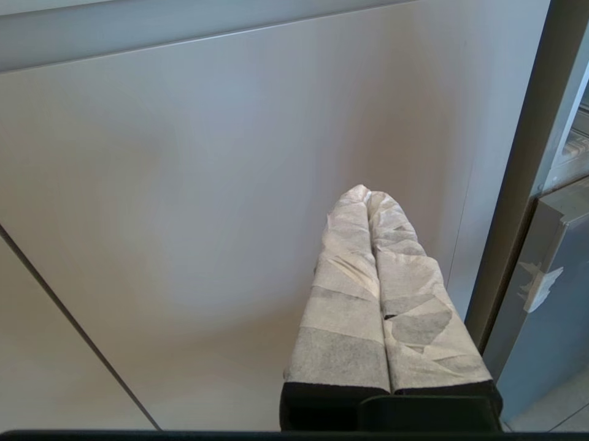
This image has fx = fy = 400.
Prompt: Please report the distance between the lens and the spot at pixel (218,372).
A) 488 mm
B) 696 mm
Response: A)

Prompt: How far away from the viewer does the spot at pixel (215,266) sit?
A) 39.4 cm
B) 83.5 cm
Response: A)

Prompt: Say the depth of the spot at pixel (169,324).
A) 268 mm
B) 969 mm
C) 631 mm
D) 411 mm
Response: D)

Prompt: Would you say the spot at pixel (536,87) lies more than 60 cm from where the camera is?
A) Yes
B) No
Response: B)

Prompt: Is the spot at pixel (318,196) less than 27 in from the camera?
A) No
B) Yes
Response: B)

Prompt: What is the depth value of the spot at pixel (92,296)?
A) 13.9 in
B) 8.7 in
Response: A)

